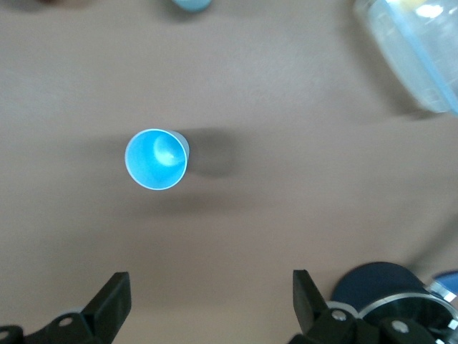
Seen from the camera, the blue cup at pixel <156, 157> lies at a depth of 426 millimetres.
For the TCP to aim directly at the blue cup at pixel <156, 157>, the required in-plane correction is 101 millimetres left and 53 millimetres up.
